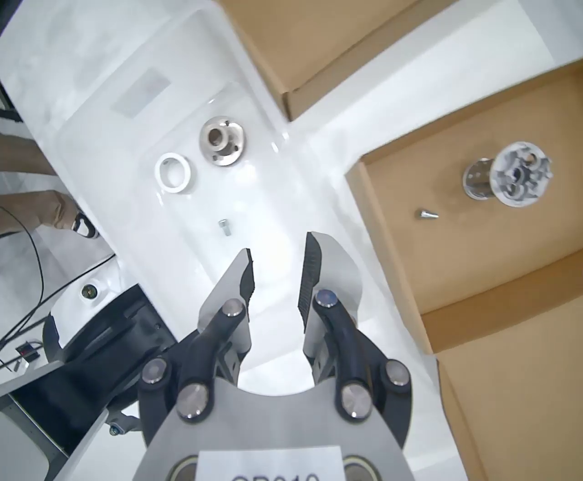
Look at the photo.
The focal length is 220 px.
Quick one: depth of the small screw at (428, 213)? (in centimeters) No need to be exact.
25 centimeters
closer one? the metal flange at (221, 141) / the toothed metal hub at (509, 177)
the toothed metal hub
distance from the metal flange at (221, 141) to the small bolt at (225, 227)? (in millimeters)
106 millimeters
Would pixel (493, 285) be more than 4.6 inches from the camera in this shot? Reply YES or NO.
YES
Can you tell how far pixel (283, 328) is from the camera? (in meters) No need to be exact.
0.31 meters
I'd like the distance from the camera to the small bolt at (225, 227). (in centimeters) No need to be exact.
29 centimeters
